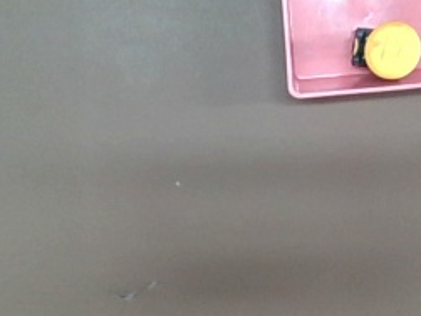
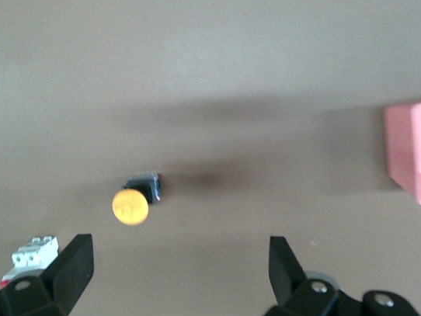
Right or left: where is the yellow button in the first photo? right
